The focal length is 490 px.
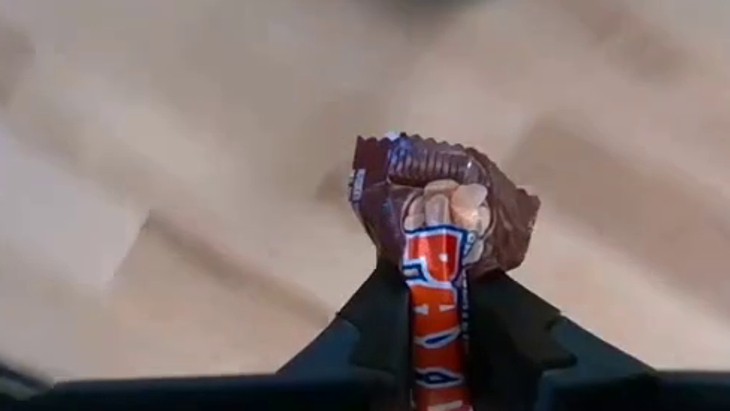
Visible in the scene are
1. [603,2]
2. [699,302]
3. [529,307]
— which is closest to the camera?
[529,307]

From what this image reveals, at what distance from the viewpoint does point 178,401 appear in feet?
0.12

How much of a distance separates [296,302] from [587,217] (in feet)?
0.43

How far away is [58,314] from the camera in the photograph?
0.21m

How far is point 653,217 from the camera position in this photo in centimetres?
20.3

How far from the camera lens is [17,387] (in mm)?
215

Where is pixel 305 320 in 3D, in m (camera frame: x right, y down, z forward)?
(-0.025, 0.050, 0.214)

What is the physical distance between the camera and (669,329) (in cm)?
21.4

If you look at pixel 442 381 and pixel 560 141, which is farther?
pixel 560 141

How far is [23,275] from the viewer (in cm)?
21.0

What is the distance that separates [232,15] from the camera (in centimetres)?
18.8

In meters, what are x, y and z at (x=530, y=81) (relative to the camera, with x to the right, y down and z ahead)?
(0.068, -0.050, 0.192)

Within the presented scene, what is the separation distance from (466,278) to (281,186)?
0.13m

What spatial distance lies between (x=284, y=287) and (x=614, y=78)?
6.42 inches

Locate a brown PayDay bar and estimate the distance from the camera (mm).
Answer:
(436, 227), 85 mm

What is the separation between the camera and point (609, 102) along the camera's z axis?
7.60 inches

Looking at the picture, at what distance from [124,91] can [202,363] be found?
118mm
